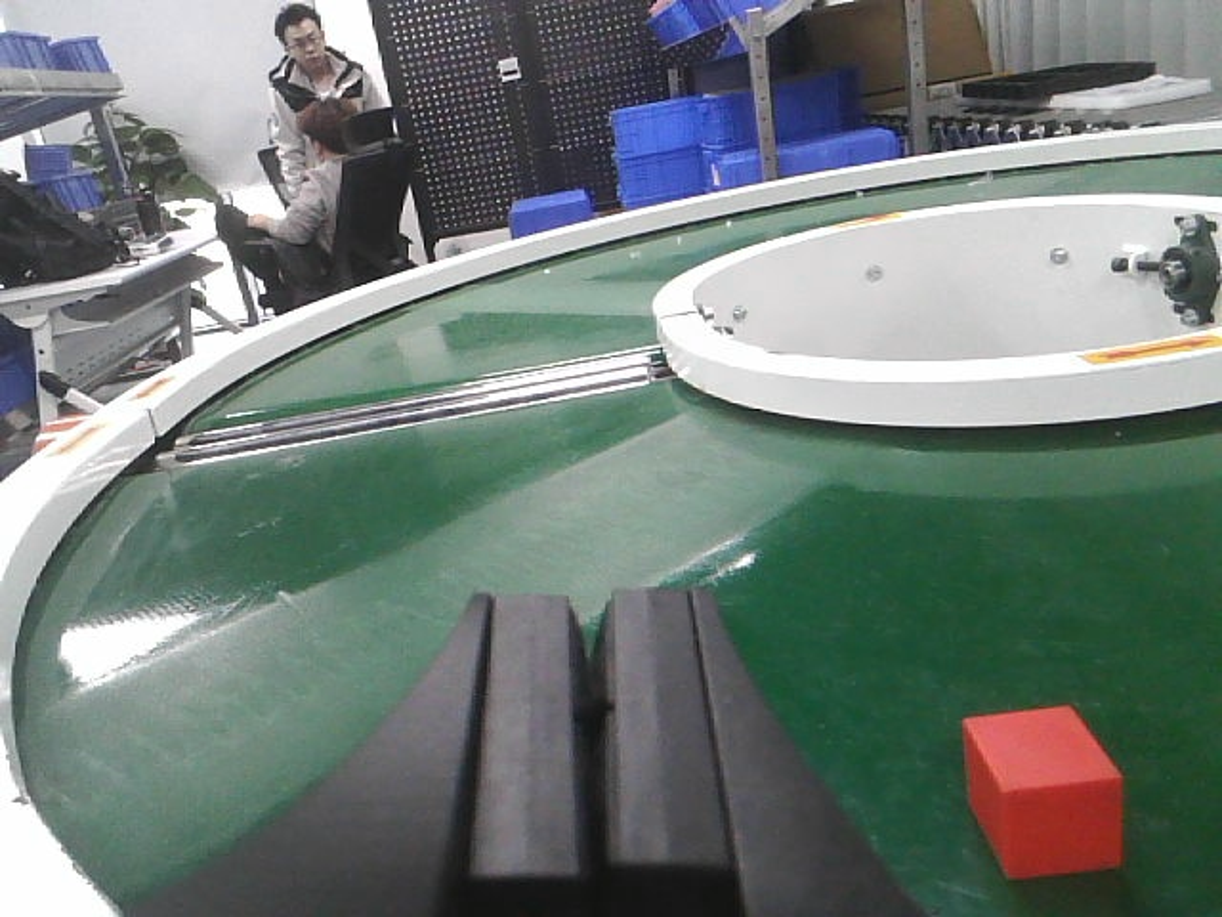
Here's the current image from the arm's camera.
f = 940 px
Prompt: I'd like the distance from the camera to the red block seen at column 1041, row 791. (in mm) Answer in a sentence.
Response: The red block seen at column 1041, row 791 is at a depth of 283 mm.

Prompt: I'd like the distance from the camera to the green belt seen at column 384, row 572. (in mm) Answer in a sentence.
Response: The green belt seen at column 384, row 572 is at a depth of 571 mm.

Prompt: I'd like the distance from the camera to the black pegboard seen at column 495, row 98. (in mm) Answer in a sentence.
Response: The black pegboard seen at column 495, row 98 is at a depth of 4456 mm.

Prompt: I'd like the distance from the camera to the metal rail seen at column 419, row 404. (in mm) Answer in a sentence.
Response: The metal rail seen at column 419, row 404 is at a depth of 894 mm.

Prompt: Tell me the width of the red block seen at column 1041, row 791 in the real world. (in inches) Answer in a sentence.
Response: Width-wise, the red block seen at column 1041, row 791 comes in at 1.9 in.

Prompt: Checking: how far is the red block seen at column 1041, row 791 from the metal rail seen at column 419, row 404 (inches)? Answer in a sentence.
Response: The straight-line distance between the red block seen at column 1041, row 791 and the metal rail seen at column 419, row 404 is 27.2 in.

